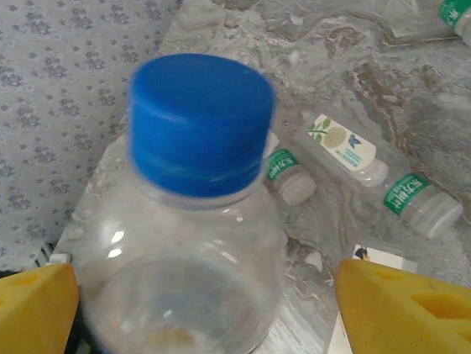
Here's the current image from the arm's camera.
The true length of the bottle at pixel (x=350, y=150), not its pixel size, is 163mm.
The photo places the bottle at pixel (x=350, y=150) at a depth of 323mm.
